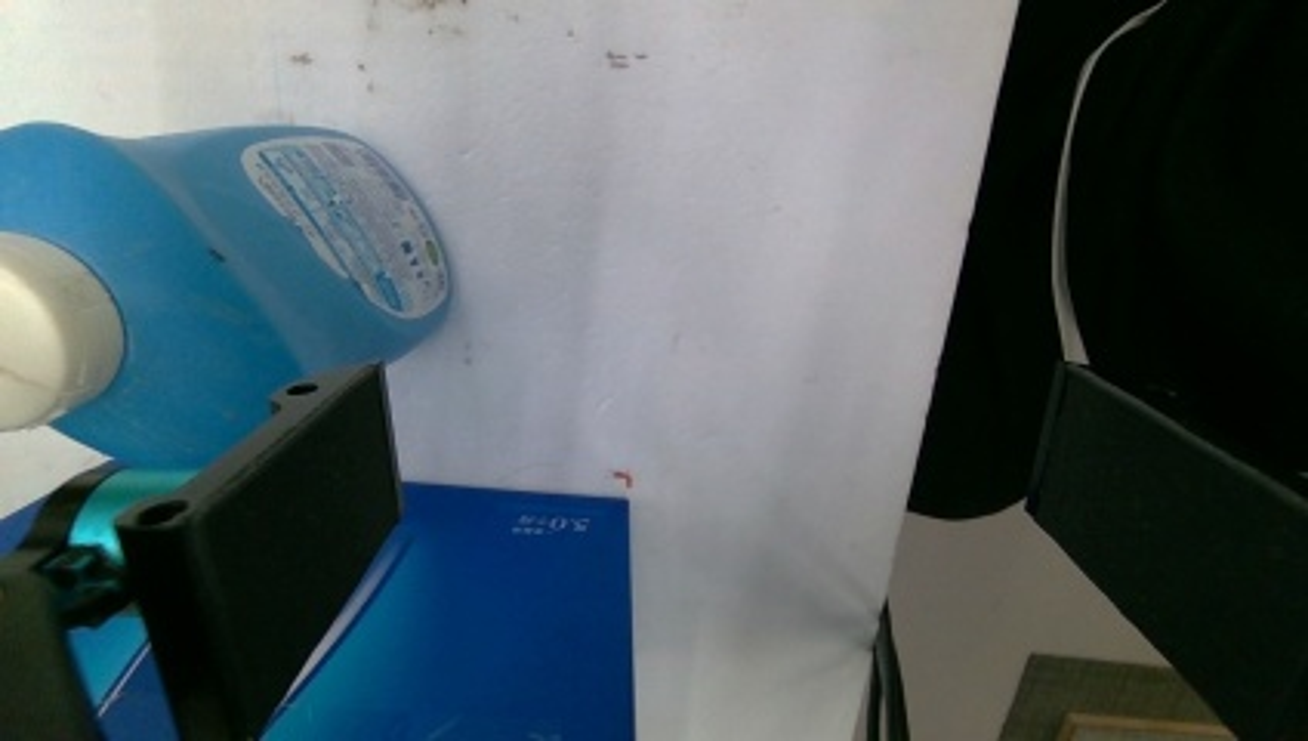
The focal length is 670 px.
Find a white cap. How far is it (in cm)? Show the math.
Position in the image: (60, 325)
Endpoints: (61, 251), (61, 412)
Size in the image = 412 - 251 = 161 px
Actual size ≈ 2.7 cm
Distance = focal length · actual size / size in the image = 670 · 2.7 / 161 = 11.2 cm
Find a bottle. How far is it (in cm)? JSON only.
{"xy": [223, 257], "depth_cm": 13.9}
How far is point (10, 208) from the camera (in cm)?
12.4
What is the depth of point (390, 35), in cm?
26.8
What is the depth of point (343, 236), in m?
0.206
